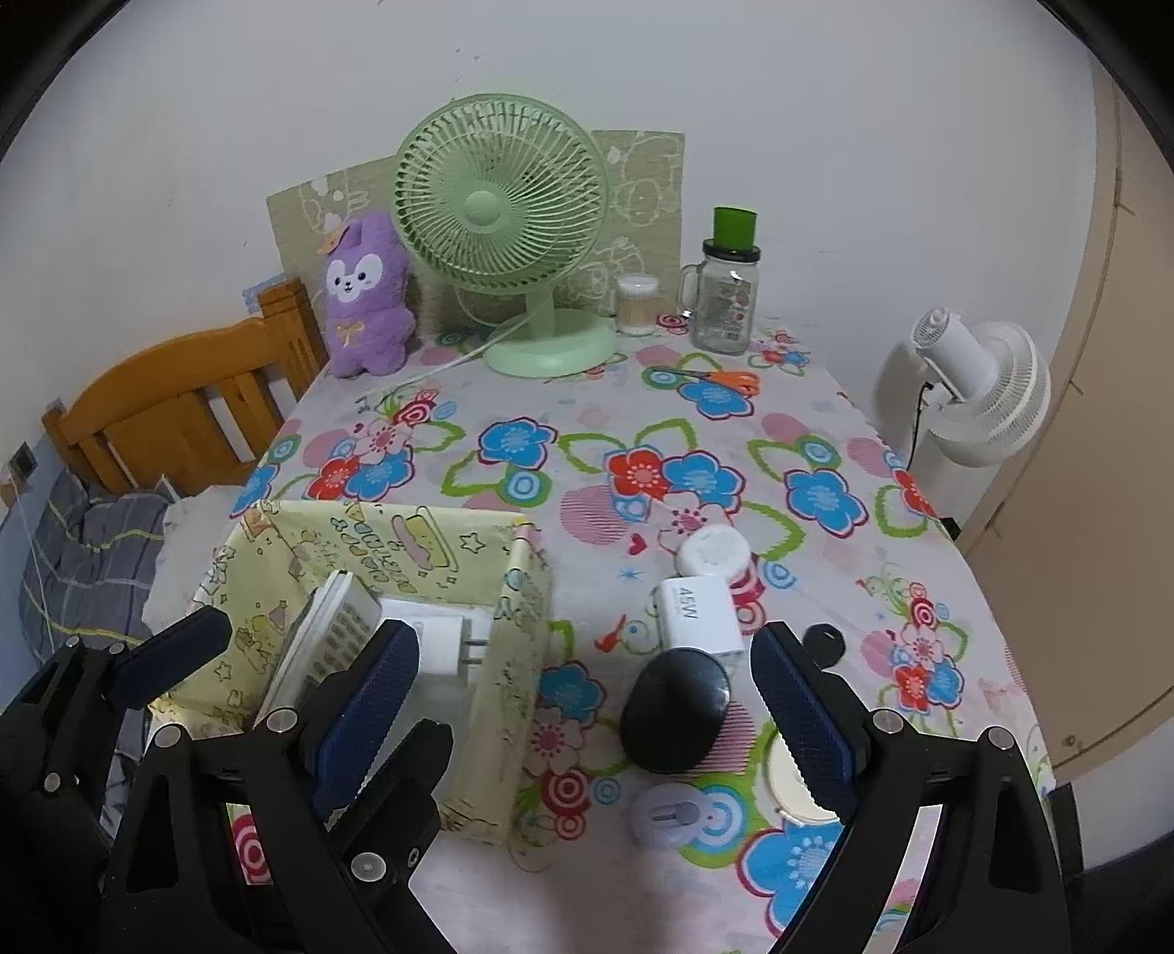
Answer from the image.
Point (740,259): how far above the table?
Relative to the table, the height of point (740,259) is 13 cm.
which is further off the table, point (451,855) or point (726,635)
Of point (451,855) and point (726,635), point (726,635) is higher.
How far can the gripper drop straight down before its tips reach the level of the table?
The tool tip's height over the table is 15 cm.
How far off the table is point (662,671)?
Measured up from the table, point (662,671) is at 3 cm.
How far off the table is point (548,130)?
Point (548,130) is 28 cm above the table.
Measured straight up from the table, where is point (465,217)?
Measured up from the table, point (465,217) is at 20 cm.
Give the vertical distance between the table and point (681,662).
Relative to the table, the height of point (681,662) is 3 cm.
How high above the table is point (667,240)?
Point (667,240) is 12 cm above the table.
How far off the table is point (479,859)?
Point (479,859) is 0 cm above the table.
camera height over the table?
The lens's height over the table is 27 cm.
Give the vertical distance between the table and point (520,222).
Relative to the table, the height of point (520,222) is 19 cm.
